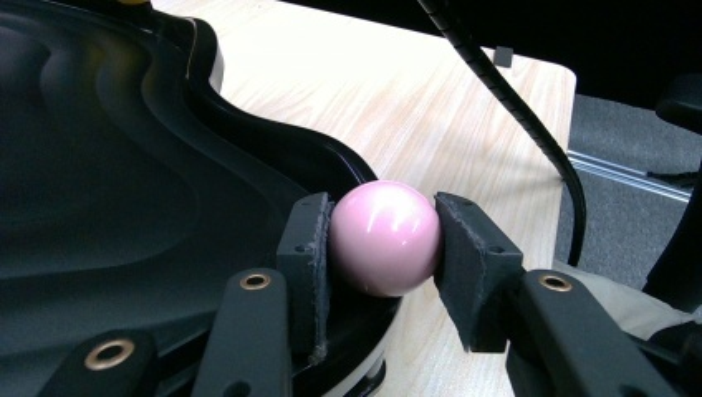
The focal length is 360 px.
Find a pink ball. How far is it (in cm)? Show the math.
Pixel: (383, 227)
Opposite edges: (384, 181), (384, 295)
Size in pixels = 295 - 181 = 114 px
Real size ≈ 3.0 cm
Depth = focal length * real size / size in pixels = 360 * 3.0 / 114 = 9.5 cm
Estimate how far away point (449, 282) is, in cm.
8.9
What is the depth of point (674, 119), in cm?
31.9
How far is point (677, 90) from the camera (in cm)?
32.6
